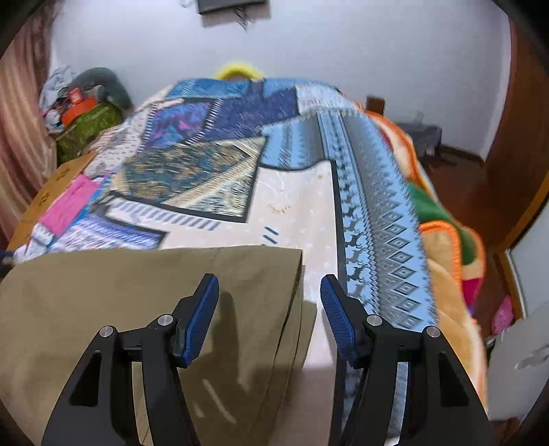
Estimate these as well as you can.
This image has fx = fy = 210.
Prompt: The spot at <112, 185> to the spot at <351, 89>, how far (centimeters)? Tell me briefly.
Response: Approximately 138 cm.

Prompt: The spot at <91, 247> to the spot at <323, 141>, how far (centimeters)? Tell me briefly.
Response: Approximately 30 cm.

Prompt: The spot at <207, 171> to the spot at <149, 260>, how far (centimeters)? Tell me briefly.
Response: Approximately 14 cm.

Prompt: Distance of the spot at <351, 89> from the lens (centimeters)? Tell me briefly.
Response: I'd say 105 cm.

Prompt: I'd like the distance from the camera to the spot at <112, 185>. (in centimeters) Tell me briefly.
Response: The camera is 22 cm from the spot at <112, 185>.

